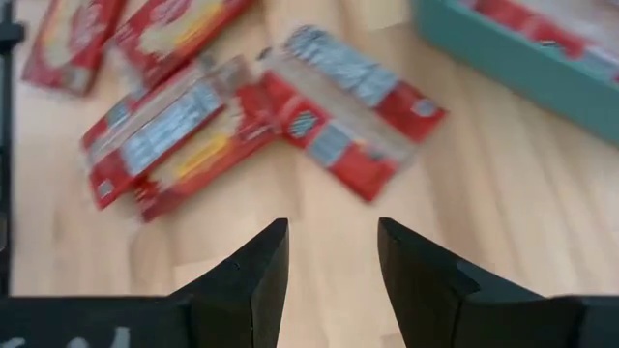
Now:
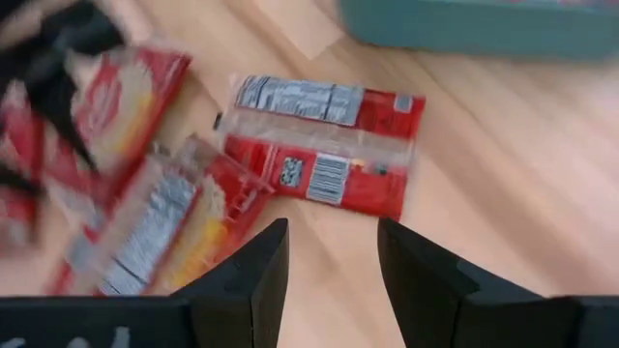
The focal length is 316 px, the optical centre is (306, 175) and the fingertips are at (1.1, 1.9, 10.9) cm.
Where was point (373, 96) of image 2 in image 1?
[404, 90]
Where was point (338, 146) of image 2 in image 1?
[351, 120]
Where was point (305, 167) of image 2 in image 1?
[315, 125]
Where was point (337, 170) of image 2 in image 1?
[338, 140]
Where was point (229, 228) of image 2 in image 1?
[234, 147]
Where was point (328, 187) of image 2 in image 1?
[325, 149]
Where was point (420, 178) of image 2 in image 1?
[405, 178]
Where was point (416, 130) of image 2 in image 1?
[424, 136]
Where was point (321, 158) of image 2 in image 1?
[332, 124]
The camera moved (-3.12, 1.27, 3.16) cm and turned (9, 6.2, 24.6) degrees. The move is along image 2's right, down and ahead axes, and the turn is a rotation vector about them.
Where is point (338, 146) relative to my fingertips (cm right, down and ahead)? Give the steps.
Same point in image 1: (351, 120)
Lens distortion: small
With the camera's turn undone = (351, 120) rotated by (-9, -6.2, -24.6) degrees = (301, 163)
Parallax in x = 301 - 338 = -37 px
Pixels from centre = 301 - 306 = -5 px
Depth = (focal length × move right - pixels from centre × move ahead) / parallax = (316 × (-3.12) - (-5) × 3.16) / (-37) = (-985.92 - (-15.8)) / (-37) = -970.12 / (-37) = 26.2 cm
Right of the camera = (x - centre x) × depth / focal length = (338 - 306) × 26.2 / 316 = 2.7 cm
Down from the camera = (y - centre y) × depth / focal length = (146 - 175) × 26.2 / 316 = -2.4 cm
Offset = (right, down, depth) - fingertips = (2.7, -2.4, 26.2) - (1.1, 1.9, 10.9) = (1.6, -4.3, 15.3) cm
Between the fingers? no
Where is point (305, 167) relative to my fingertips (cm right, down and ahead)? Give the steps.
Same point in image 1: (315, 125)
Lens distortion: small
With the camera's turn undone = (315, 125) rotated by (-9, -6.2, -24.6) degrees = (271, 181)
Parallax in x = 271 - 305 = -34 px
Pixels from centre = 271 - 306 = -35 px
Depth = (focal length × move right - pixels from centre × move ahead) / parallax = (316 × (-3.12) - (-35) × 3.16) / (-34) = (-985.92 - (-110.6)) / (-34) = -875.32 / (-34) = 25.7 cm
Right of the camera = (x - centre x) × depth / focal length = (305 - 306) × 25.7 / 316 = -0.1 cm
Down from the camera = (y - centre y) × depth / focal length = (167 - 175) × 25.7 / 316 = -0.7 cm
Offset = (right, down, depth) - fingertips = (-0.1, -0.7, 25.7) - (1.1, 1.9, 10.9) = (-1.2, -2.6, 14.8) cm
Between the fingers? no
